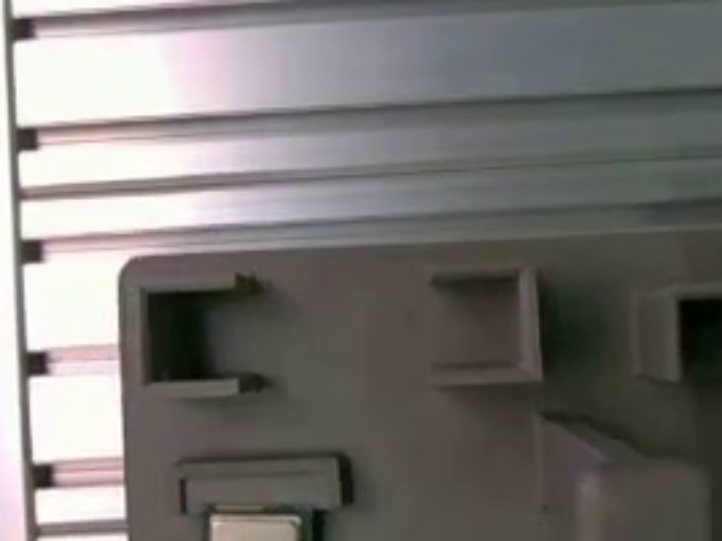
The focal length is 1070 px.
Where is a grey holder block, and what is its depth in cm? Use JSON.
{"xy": [645, 510], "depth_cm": 22.9}
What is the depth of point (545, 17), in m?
0.38
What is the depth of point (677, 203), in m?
0.38
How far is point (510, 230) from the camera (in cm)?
38.0
